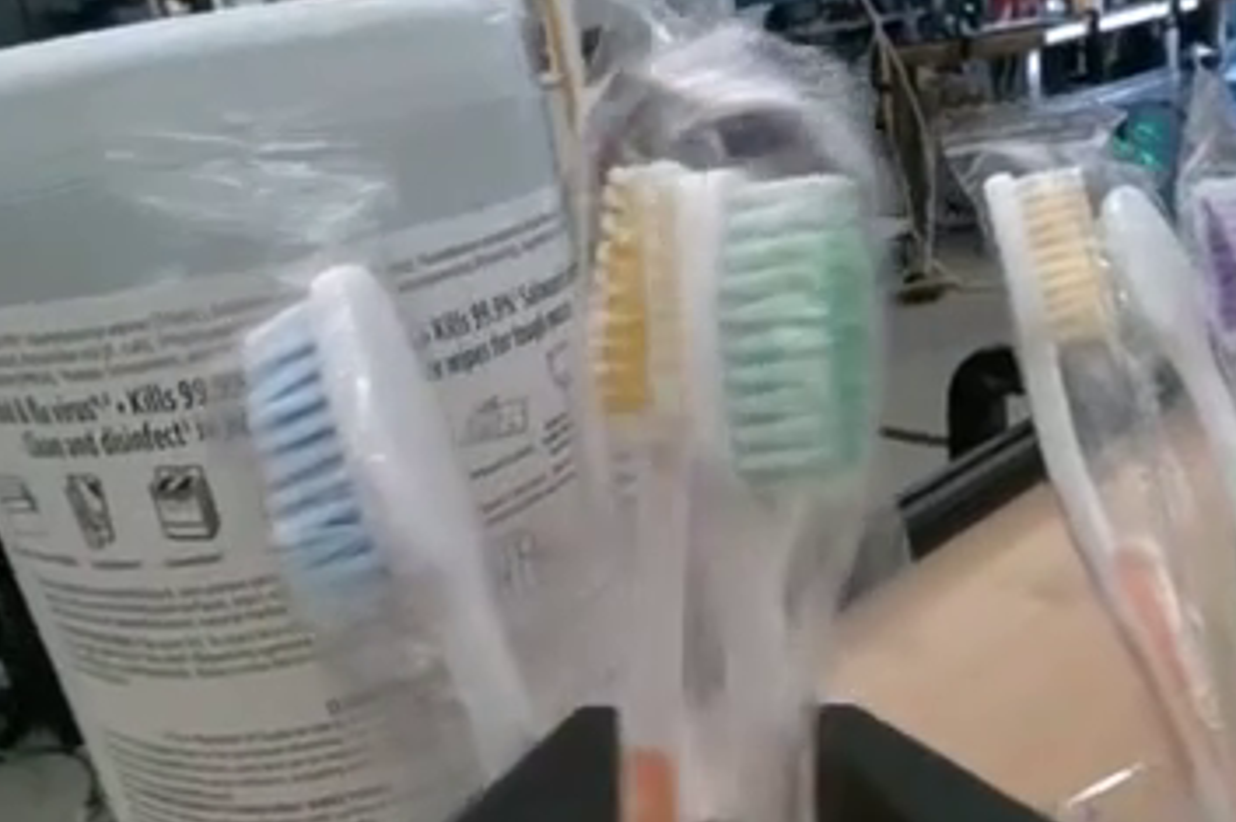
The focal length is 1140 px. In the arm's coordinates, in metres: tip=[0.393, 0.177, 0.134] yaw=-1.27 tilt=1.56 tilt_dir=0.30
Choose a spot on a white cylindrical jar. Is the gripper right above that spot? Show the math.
White cylindrical jar: pixel (232, 463)
Where the gripper would land: (709, 744)
Error right in the picture ~ -0.057 m
Error up in the picture ~ 0.048 m
Picture right, in the arm's axes = (cos(yaw), sin(yaw)) = (cos(-1.27), sin(-1.27)) = (0.296, -0.955)
Picture up, in the arm's axes = (-sin(yaw), cos(yaw)) = (0.955, 0.296)
Move = error right * picture right + error up * picture up = -0.057 * (0.296, -0.955) + 0.048 * (0.955, 0.296) = (0.029, 0.069) m
New position = tip + move = (0.393, 0.177) + (0.029, 0.069) = (0.422, 0.246) m
Length of the move = sqrt(0.029**2 + 0.069**2) = 0.075 m
Lined up (within 0.02 m)? 0.075 >= 0.02, so no
